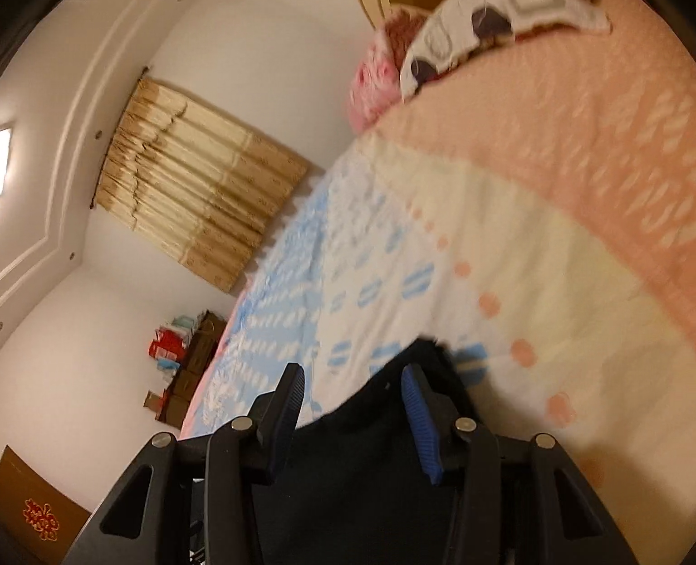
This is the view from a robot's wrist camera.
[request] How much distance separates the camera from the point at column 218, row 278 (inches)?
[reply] About 100.4in
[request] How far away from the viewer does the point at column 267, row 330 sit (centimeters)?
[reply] About 49.7cm
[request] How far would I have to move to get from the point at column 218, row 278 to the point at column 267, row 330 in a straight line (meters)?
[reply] About 2.347m
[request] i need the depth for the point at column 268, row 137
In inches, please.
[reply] About 79.3in
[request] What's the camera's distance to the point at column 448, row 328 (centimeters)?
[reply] About 14.3cm
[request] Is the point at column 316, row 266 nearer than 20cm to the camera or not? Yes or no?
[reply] No
